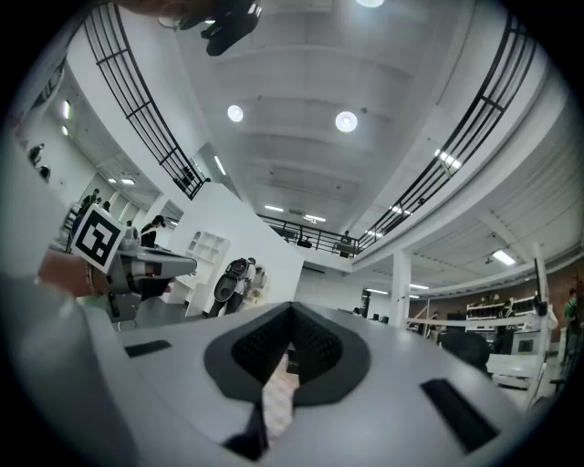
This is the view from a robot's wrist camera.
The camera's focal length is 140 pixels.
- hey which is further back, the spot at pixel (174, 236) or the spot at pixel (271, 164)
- That's the spot at pixel (271, 164).
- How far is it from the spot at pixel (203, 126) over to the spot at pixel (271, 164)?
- Somewhere around 3.27 metres.
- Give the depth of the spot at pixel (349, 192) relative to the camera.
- The camera is 6.24 metres from the spot at pixel (349, 192).
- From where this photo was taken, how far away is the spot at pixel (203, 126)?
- It's about 3.60 metres away.
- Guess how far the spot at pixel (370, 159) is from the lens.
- Close to 4.52 metres.
